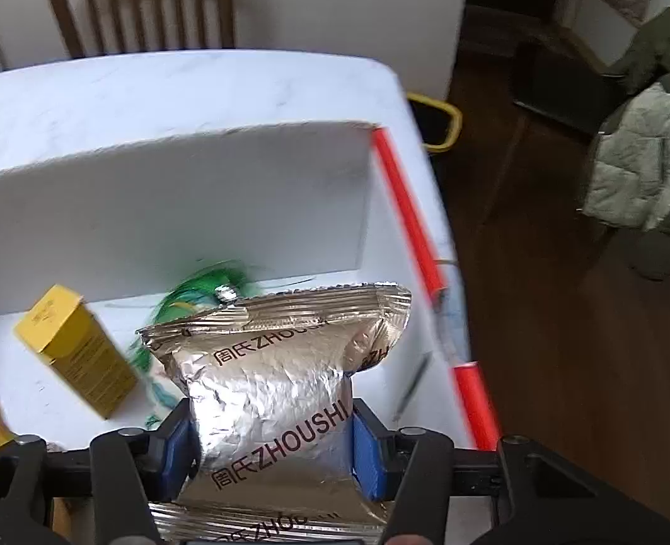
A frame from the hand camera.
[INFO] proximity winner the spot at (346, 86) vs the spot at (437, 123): the spot at (346, 86)
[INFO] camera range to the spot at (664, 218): 89cm
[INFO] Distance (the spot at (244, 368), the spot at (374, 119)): 32cm
